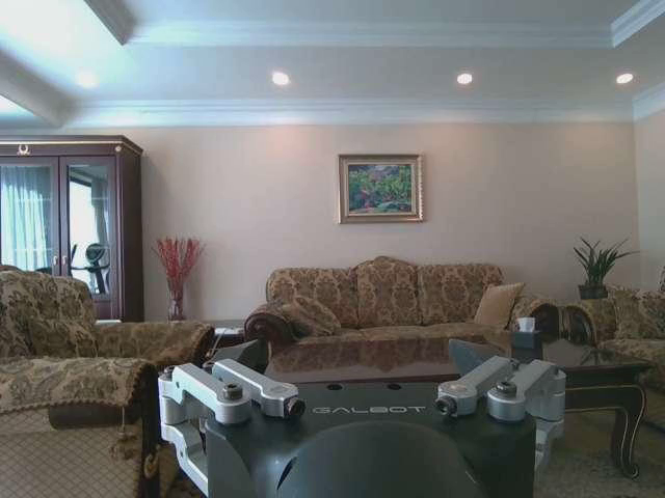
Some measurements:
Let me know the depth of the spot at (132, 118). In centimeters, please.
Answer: 358.1
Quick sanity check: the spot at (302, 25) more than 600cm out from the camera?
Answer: No
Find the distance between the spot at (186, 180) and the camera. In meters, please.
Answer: 3.599
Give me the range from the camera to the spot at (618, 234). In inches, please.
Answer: 151.9
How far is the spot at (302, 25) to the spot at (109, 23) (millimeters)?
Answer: 1189
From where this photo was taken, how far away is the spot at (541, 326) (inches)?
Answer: 112.3
